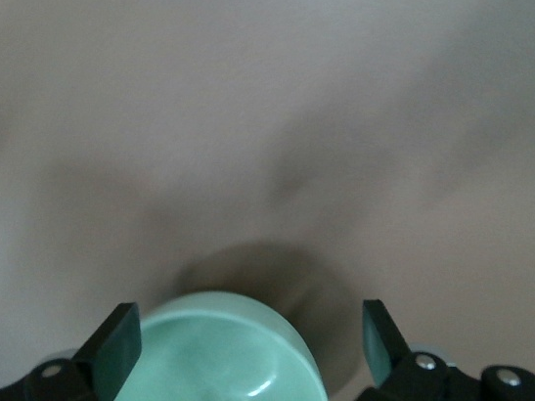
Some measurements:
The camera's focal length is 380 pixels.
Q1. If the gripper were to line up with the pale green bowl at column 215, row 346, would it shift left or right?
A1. Left.

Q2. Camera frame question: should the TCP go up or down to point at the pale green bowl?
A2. Down.

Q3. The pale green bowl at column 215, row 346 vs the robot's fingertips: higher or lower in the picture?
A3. Lower.

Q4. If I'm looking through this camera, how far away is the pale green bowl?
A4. 10.0 in.

